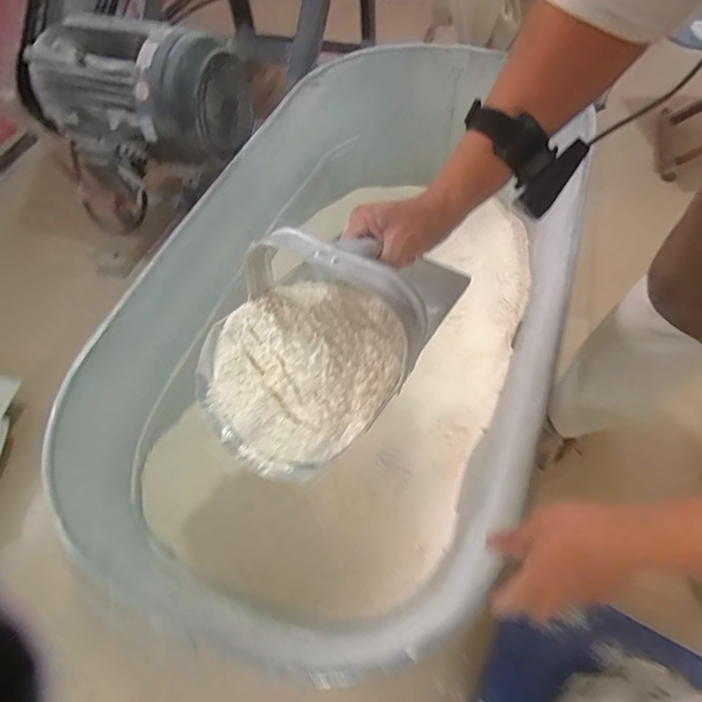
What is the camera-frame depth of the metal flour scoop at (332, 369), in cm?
37.4
